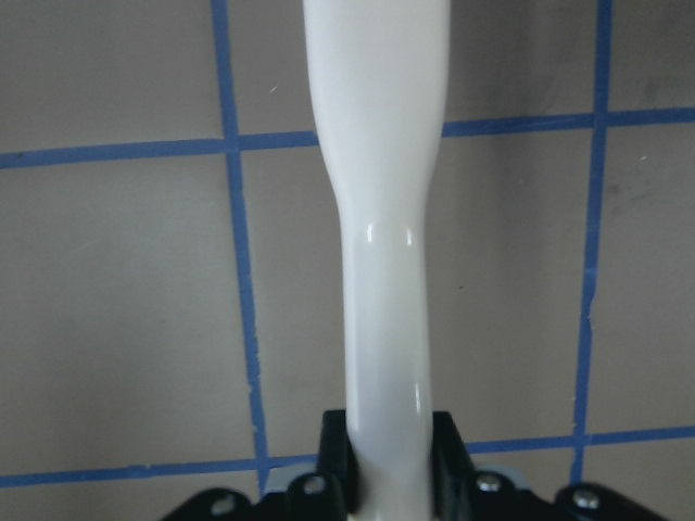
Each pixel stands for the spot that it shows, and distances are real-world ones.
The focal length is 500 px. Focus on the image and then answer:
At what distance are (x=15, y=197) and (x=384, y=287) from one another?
1.028 feet

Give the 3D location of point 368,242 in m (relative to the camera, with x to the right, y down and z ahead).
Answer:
(0.004, -0.004, 0.138)

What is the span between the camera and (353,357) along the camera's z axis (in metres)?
0.138

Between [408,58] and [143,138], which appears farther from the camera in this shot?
[143,138]

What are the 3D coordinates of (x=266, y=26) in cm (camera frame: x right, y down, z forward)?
(-5.5, -14.6, 31.6)

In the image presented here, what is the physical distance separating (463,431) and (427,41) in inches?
12.70

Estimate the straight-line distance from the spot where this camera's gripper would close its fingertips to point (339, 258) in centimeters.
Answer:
20.3

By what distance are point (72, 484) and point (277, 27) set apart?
0.373 meters

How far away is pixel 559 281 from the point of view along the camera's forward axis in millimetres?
361

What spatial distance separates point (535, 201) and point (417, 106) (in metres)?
0.236

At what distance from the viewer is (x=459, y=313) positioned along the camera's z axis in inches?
14.36

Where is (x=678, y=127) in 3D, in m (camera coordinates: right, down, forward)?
(0.219, -0.088, 0.338)

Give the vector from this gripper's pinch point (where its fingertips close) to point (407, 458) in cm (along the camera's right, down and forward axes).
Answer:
(0.3, -0.7, -2.6)

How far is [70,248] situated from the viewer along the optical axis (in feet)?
1.134

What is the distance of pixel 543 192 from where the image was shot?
34.6 cm

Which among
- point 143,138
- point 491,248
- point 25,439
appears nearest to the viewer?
point 143,138

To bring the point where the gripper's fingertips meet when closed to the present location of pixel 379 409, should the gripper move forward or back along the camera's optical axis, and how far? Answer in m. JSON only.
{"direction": "back", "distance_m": 0.025}

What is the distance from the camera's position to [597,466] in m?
0.399

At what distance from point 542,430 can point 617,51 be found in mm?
277

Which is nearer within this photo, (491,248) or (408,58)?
(408,58)

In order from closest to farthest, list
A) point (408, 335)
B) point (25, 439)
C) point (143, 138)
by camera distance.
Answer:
1. point (408, 335)
2. point (143, 138)
3. point (25, 439)

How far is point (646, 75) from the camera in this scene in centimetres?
33.0

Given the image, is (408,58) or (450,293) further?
(450,293)

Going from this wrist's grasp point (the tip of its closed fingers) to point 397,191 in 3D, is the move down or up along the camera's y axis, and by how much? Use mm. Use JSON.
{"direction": "up", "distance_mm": 78}

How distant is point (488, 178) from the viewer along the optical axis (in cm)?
34.3

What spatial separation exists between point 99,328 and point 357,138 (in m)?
0.301

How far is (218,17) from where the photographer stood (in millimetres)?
314
